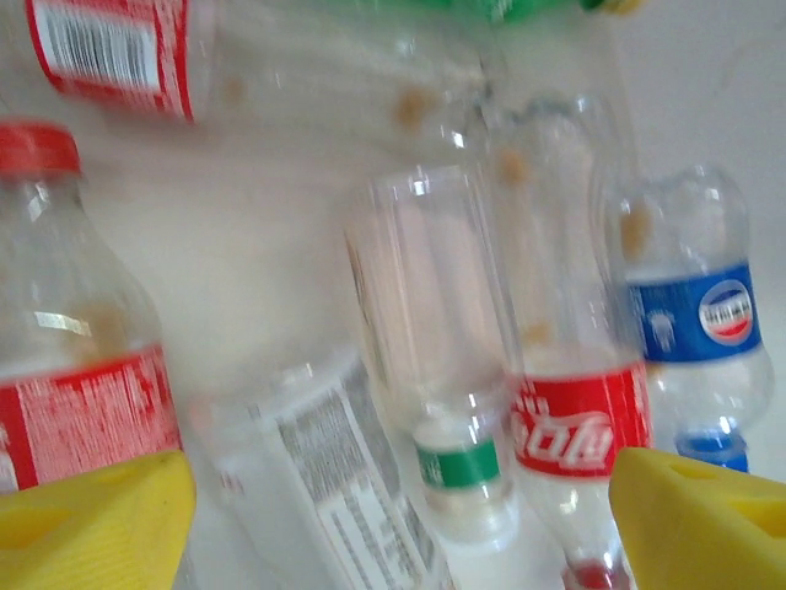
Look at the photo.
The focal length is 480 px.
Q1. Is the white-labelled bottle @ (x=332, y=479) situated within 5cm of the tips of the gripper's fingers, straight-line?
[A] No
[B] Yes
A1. [A]

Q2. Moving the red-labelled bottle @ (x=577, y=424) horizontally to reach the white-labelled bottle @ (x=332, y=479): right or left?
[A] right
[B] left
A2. [B]

